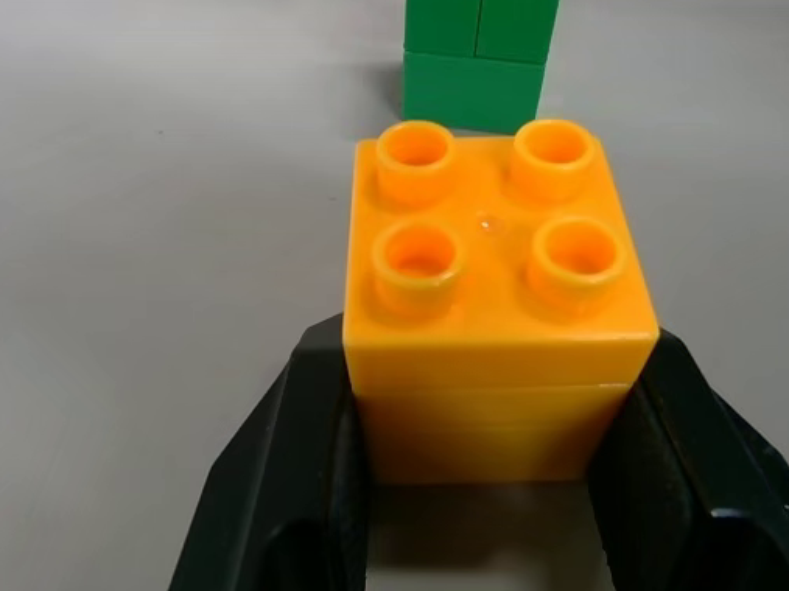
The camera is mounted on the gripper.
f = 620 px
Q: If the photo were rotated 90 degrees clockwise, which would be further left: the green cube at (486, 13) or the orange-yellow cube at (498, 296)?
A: The orange-yellow cube.
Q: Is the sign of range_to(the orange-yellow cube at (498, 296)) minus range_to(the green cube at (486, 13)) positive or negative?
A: Negative.
